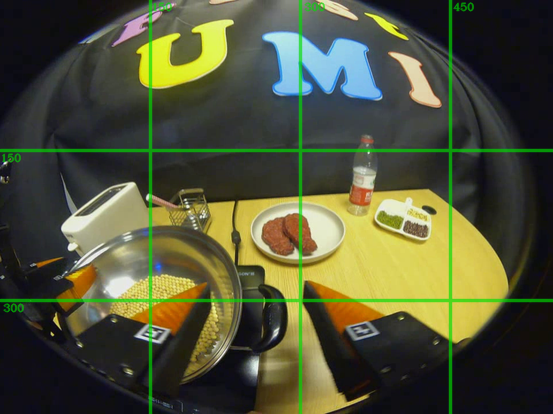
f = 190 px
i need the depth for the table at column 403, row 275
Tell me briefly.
Roughly 10.6 inches.

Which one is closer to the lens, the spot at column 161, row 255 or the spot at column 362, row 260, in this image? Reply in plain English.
The spot at column 161, row 255, by the look of it.

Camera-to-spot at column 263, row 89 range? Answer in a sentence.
Its depth is about 16.5 inches.

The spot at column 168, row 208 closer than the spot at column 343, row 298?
No.

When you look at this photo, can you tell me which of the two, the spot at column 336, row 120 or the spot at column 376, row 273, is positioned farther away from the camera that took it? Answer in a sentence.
The more distant is the spot at column 336, row 120.

